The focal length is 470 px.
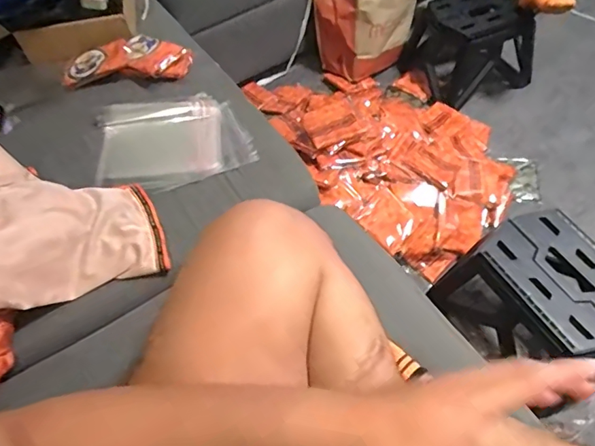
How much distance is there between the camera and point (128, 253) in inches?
26.43

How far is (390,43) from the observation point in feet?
4.77

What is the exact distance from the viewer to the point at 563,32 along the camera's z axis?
1.60 meters

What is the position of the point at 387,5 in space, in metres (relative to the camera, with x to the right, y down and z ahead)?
(0.256, -0.614, 1.325)

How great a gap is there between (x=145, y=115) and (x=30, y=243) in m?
0.30

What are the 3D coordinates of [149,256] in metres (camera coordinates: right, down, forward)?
(-0.206, 0.047, 0.666)

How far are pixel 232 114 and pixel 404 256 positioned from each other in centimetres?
51.6

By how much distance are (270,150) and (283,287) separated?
406 millimetres

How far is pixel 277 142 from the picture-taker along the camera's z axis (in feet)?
2.63

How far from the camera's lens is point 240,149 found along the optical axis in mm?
806

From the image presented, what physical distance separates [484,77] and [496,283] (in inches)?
31.26

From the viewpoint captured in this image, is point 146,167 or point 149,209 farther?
point 146,167

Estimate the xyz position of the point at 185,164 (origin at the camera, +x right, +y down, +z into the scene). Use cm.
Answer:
(-18.1, -9.5, 78.0)

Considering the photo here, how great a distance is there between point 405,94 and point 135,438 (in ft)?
4.33

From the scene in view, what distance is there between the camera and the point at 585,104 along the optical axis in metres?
1.39

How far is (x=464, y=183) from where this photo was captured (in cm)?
114.7

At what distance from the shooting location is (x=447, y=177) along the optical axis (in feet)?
3.75

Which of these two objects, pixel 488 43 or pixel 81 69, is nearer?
pixel 81 69

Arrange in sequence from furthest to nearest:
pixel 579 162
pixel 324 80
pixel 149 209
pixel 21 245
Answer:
pixel 324 80
pixel 579 162
pixel 149 209
pixel 21 245

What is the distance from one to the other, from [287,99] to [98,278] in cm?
89.6

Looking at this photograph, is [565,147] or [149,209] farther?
[565,147]

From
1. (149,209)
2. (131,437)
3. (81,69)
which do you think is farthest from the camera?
(81,69)

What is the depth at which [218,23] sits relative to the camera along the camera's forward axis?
1273mm
